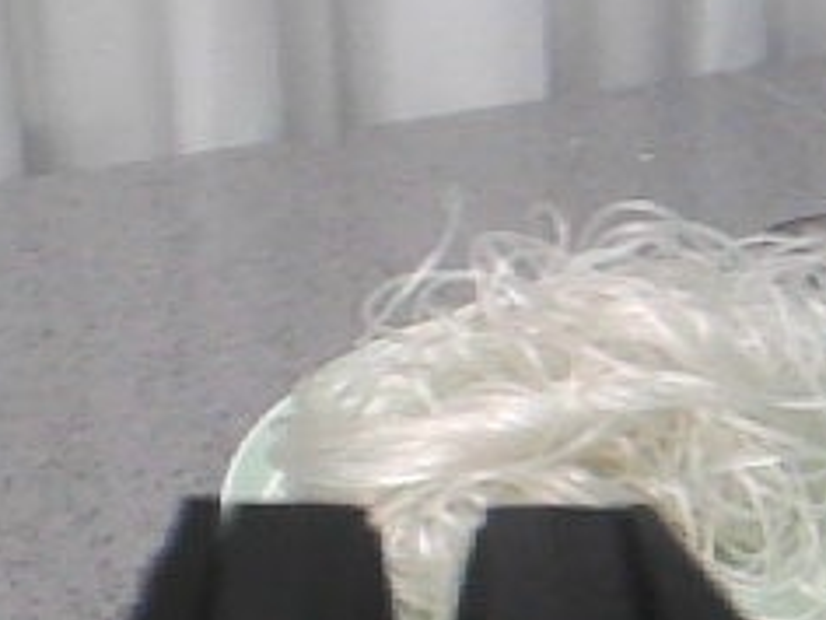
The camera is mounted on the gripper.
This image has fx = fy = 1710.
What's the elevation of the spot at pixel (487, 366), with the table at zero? 67 mm
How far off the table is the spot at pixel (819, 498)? 35 mm
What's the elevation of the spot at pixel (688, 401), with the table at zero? 60 mm
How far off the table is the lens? 242 mm
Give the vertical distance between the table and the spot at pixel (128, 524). 0 mm
